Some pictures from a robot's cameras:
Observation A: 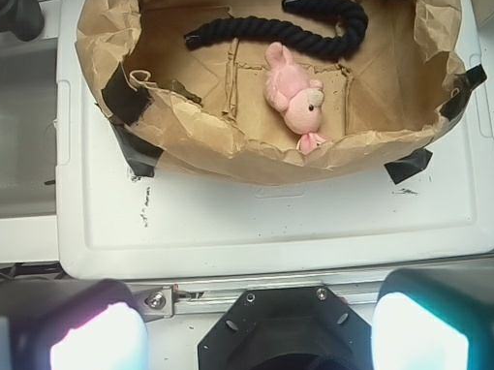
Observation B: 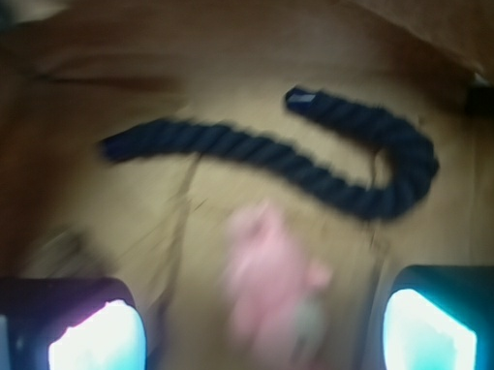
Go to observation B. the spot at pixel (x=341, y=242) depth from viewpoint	17 cm
